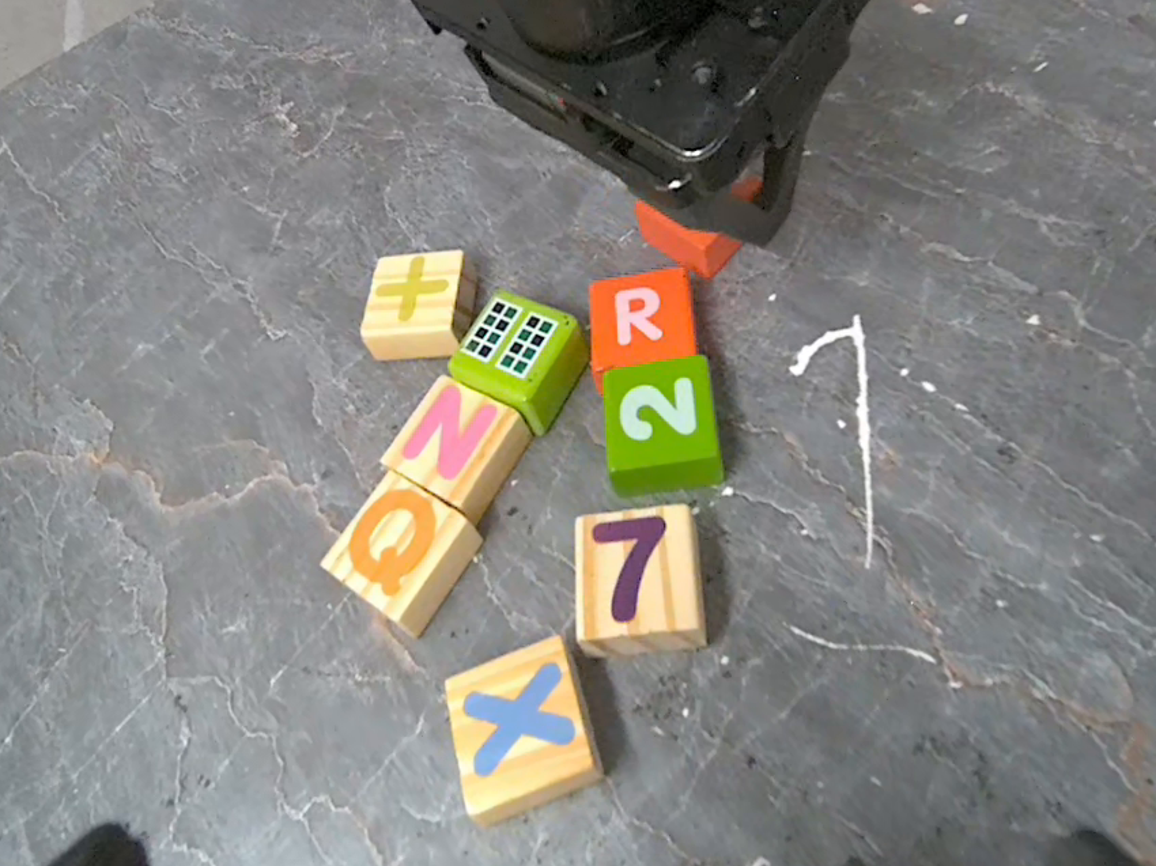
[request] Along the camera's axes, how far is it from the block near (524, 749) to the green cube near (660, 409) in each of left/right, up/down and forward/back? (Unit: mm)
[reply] Right 32 millimetres, up 68 millimetres, forward 37 millimetres
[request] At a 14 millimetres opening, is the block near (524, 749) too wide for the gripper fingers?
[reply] Yes
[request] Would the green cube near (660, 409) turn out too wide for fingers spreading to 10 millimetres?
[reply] Yes
